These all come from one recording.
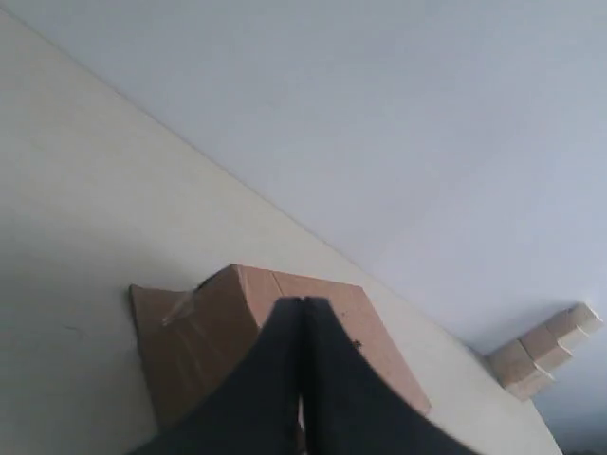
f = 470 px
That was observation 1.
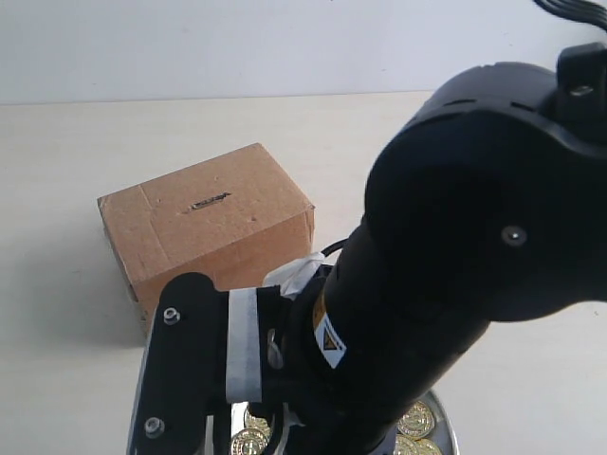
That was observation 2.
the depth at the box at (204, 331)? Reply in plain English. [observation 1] That's 32.5 centimetres.
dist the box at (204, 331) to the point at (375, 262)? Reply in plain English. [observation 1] Straight line: 55.2 centimetres.
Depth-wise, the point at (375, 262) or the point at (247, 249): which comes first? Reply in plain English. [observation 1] The point at (247, 249) is closest.
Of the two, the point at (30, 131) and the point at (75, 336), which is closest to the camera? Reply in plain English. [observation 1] The point at (75, 336) is closer.
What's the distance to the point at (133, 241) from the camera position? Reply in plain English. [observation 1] About 44.2 centimetres.
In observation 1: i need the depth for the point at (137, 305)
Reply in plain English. Approximately 38.1 centimetres.
